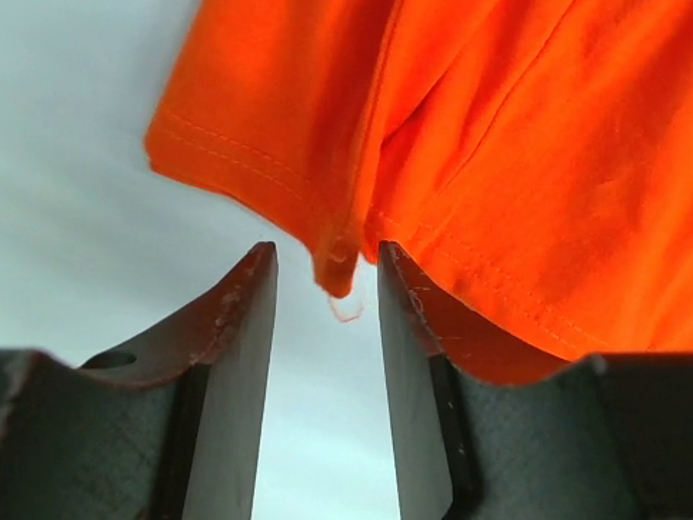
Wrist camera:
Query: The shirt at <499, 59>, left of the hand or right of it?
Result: right
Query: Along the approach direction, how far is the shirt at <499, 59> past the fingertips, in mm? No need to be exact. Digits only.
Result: 43
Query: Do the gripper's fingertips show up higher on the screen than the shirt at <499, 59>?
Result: no
